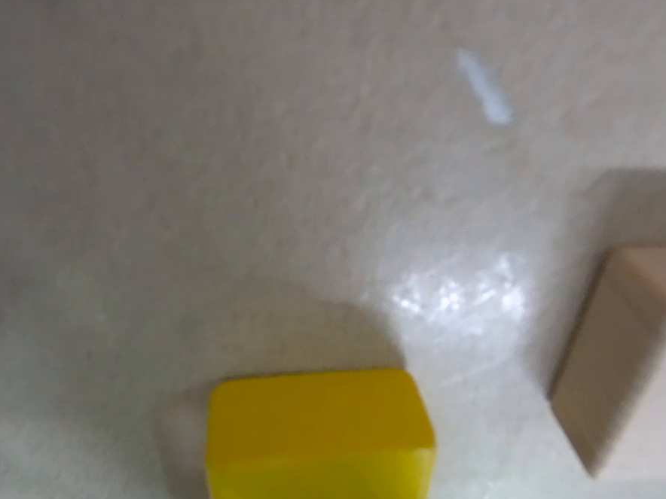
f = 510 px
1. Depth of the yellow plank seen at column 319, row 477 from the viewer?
6.6 centimeters
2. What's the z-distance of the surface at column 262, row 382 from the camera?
7.1 centimeters
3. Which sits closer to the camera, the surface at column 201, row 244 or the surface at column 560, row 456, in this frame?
the surface at column 201, row 244
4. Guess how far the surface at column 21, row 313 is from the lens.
6.2 centimeters
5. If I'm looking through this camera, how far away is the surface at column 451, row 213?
6.1 centimeters
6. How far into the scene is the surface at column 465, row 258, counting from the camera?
6.5 centimeters
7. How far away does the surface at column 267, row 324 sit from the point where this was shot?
6.6 centimeters
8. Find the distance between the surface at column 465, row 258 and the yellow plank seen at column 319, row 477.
3.3 centimeters
